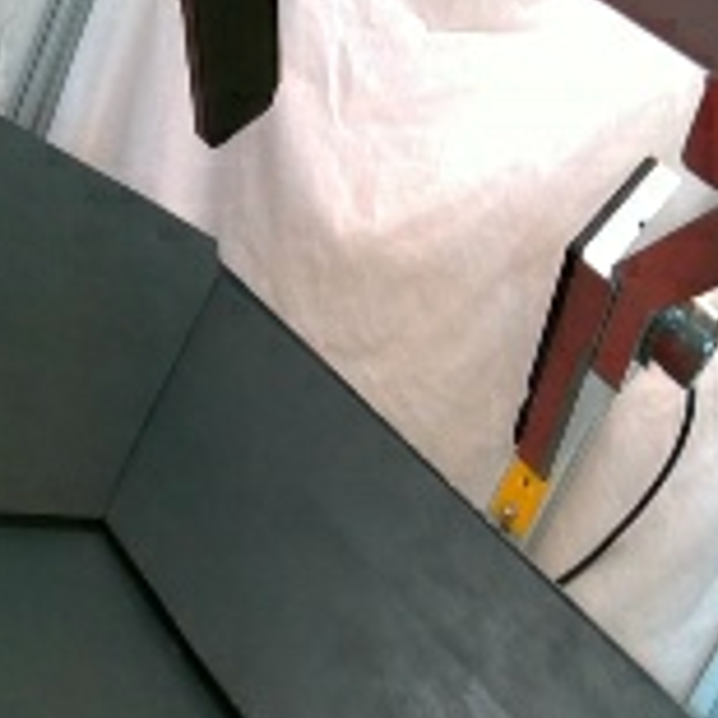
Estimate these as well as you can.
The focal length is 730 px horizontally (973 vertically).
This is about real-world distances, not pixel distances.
Can you measure the spot at pixel (470, 599) to the spot at pixel (433, 535)? Answer in a sentence.

The direct distance between the spot at pixel (470, 599) and the spot at pixel (433, 535) works out to 4.5 cm.

Can you measure the spot at pixel (99, 331) to the spot at pixel (636, 136)? Answer in a sentence.

The direct distance between the spot at pixel (99, 331) and the spot at pixel (636, 136) works out to 43.8 cm.

Can you measure the spot at pixel (391, 465) to the spot at pixel (127, 220)? Answer in a sentence.

The direct distance between the spot at pixel (391, 465) and the spot at pixel (127, 220) works out to 25.6 cm.

Is the spot at pixel (391, 465) less than 25 cm away from where the picture was taken?

No

Where along the depth axis is the spot at pixel (433, 535), counting from the camera? Answer in a sentence.

Judging by eye, the spot at pixel (433, 535) is 51.3 cm from the camera.

How far is the spot at pixel (99, 331) from me, looking through this camera? Answer in a sentence.

The camera is separated from the spot at pixel (99, 331) by 53.4 cm.

what is distance of the spot at pixel (127, 220) to the camera
Answer in a sentence.

From the viewpoint of this photo, the spot at pixel (127, 220) is 57.6 cm away.

I need to know which of the spot at pixel (636, 136) and the spot at pixel (470, 599) is farther from the camera. Answer in a sentence.

Comparing how far the spot at pixel (636, 136) and the spot at pixel (470, 599) are from the camera, the farther is the spot at pixel (636, 136).

